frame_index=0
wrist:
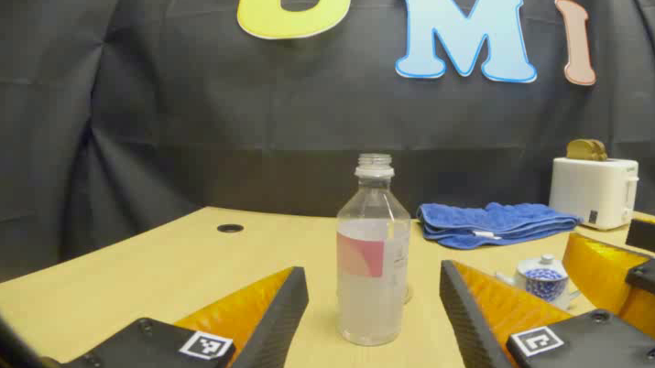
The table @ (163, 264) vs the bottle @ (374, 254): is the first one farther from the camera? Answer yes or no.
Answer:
Yes
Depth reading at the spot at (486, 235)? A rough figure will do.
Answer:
Approx. 482 millimetres
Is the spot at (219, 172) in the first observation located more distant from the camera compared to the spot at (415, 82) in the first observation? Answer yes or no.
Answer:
Yes
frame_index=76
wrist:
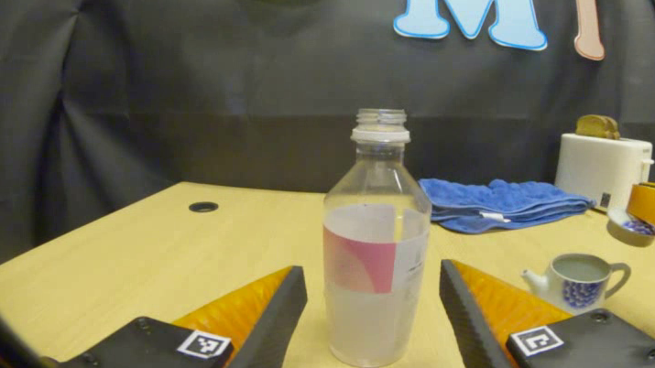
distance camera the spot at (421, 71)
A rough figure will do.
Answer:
Approx. 506 millimetres
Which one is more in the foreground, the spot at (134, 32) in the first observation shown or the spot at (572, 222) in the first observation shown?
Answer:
The spot at (572, 222) in the first observation shown
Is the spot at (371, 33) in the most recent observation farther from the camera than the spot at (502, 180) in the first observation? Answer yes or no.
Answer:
No
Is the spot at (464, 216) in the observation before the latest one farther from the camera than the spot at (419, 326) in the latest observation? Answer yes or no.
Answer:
Yes
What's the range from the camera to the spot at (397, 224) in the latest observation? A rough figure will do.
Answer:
Approx. 146 millimetres
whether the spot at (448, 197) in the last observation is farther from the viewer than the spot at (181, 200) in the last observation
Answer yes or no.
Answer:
No
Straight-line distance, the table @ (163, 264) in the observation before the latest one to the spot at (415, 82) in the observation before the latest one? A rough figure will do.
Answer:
Approx. 634 millimetres
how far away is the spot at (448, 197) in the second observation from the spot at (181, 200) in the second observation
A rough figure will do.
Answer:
Approx. 509 millimetres
